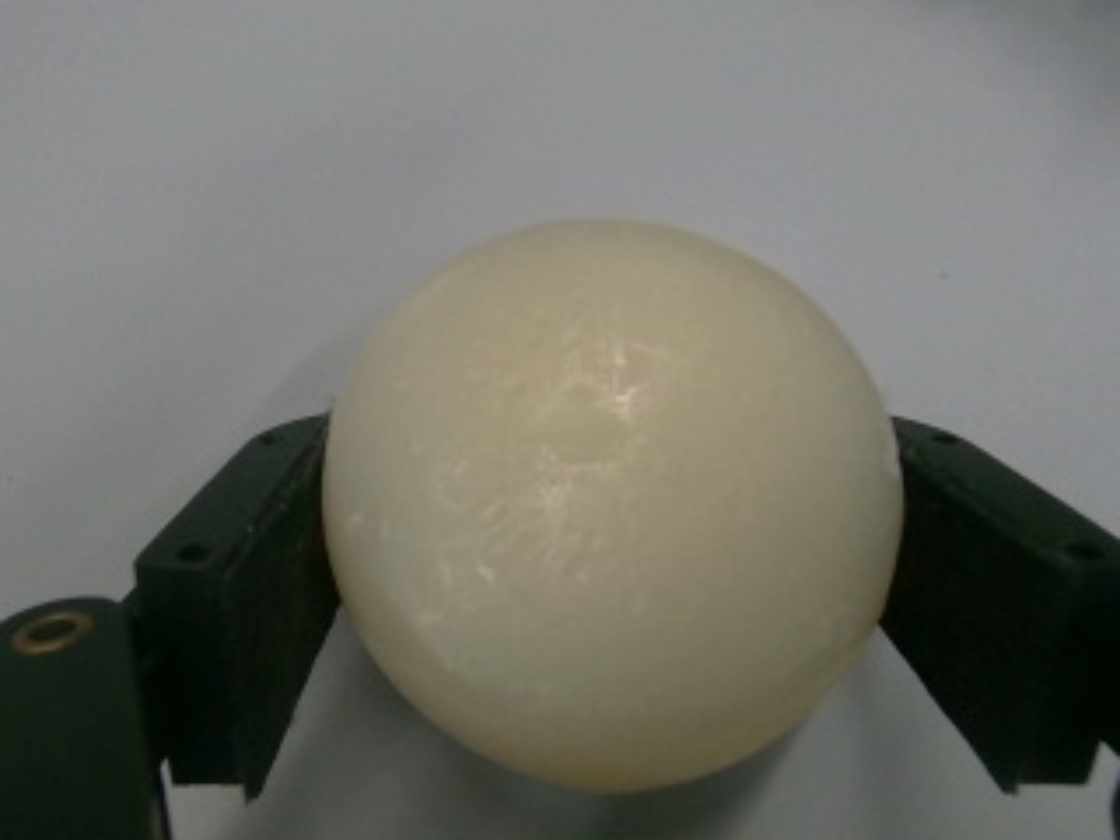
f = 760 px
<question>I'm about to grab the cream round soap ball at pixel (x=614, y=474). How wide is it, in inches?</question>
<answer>The cream round soap ball at pixel (x=614, y=474) measures 2.3in across.</answer>
